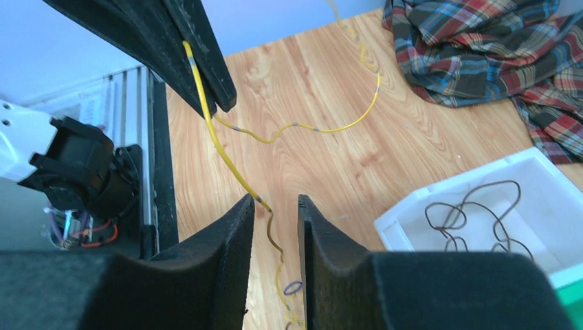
fingertips → the white bin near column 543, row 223 ... 33.1 centimetres
